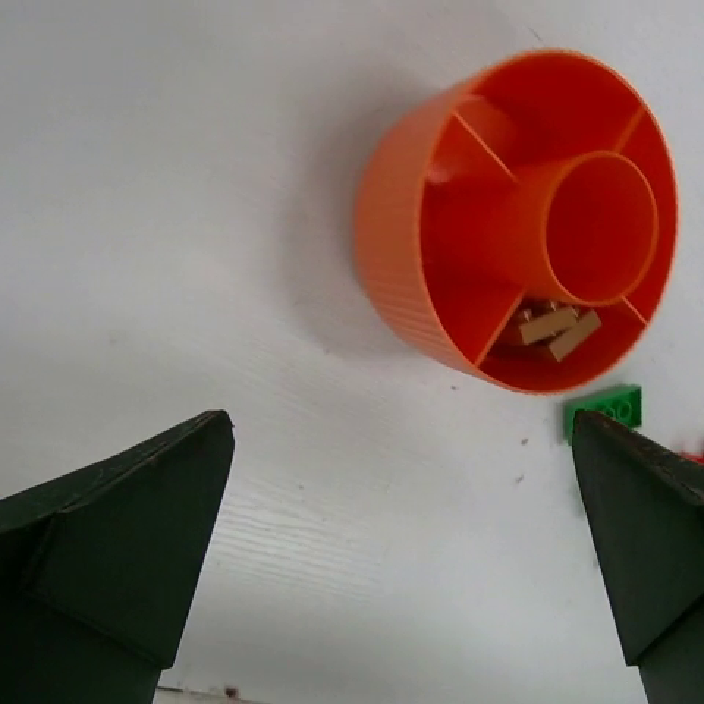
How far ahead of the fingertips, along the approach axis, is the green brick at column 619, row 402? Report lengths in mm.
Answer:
152
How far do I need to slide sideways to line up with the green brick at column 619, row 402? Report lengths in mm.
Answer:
right 149
